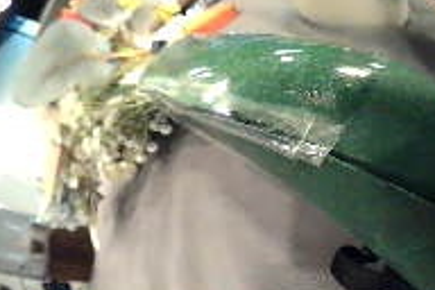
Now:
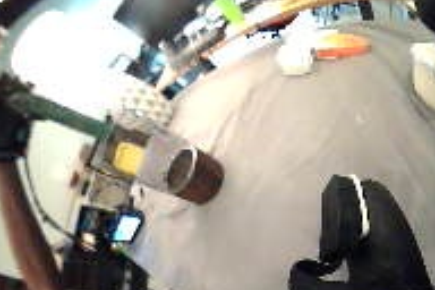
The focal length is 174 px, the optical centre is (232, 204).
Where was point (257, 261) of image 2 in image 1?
out of view
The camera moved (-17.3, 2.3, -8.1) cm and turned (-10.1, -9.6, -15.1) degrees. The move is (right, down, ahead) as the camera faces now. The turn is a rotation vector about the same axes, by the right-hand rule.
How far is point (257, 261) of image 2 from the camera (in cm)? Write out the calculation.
In image 1: out of view, so can't triangulate
Estimated depth ≈ 30.5 cm
